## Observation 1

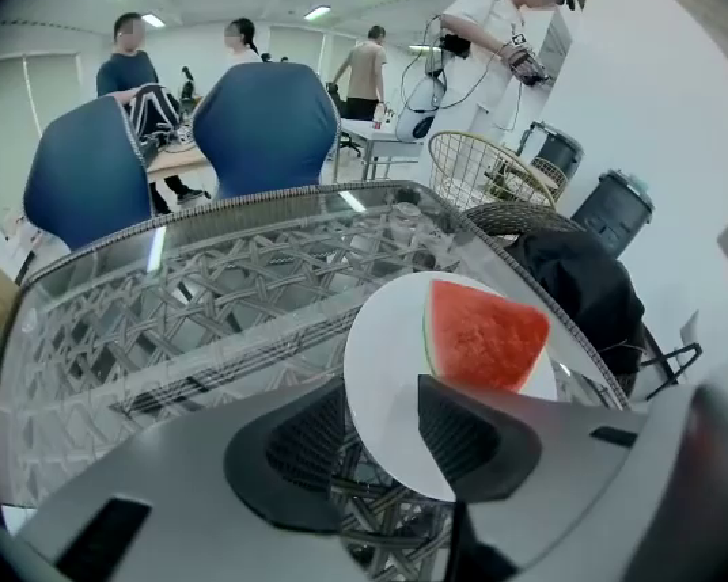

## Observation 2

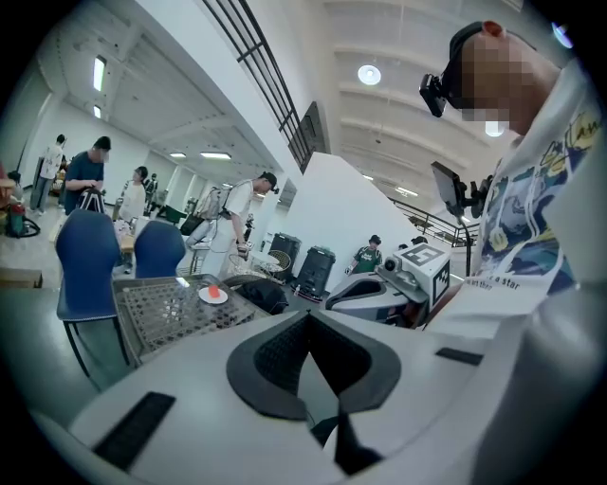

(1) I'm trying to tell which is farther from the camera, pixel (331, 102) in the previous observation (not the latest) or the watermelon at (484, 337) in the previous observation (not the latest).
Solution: pixel (331, 102) in the previous observation (not the latest)
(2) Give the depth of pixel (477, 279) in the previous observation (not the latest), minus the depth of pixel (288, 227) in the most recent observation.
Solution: -3.658 metres
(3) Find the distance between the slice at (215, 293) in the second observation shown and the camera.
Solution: 0.679 metres
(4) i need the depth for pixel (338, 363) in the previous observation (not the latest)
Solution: 0.133 metres
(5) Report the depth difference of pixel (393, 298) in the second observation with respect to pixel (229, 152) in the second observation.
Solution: -3.062 metres
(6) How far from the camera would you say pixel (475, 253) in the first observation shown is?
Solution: 0.225 metres
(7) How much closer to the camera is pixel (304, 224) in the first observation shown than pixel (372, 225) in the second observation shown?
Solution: 3.287 metres
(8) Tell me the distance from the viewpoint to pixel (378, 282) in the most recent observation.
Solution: 0.197 metres
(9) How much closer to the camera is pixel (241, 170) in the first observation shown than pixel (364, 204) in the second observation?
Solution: 2.996 metres
